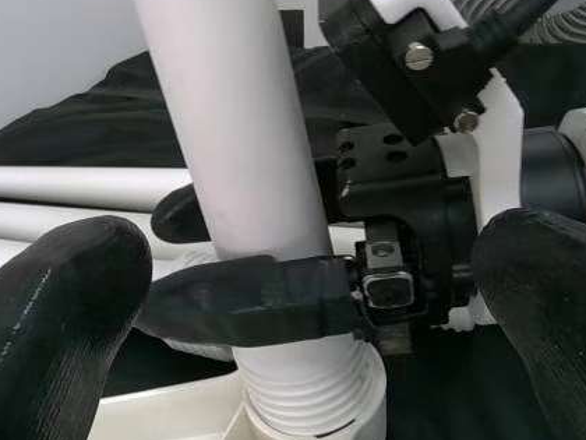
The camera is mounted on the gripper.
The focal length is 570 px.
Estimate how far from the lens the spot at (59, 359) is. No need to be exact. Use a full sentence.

The estimated depth of the spot at (59, 359) from the camera is 7 cm.

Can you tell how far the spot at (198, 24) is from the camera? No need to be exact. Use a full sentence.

From where the picture was taken, the spot at (198, 24) is about 14 cm away.

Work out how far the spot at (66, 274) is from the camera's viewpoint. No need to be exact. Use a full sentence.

From where the picture was taken, the spot at (66, 274) is about 7 cm away.

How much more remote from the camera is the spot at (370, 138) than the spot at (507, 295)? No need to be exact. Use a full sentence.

Along the viewing axis, the spot at (370, 138) lies beyond the spot at (507, 295) by 9 cm.

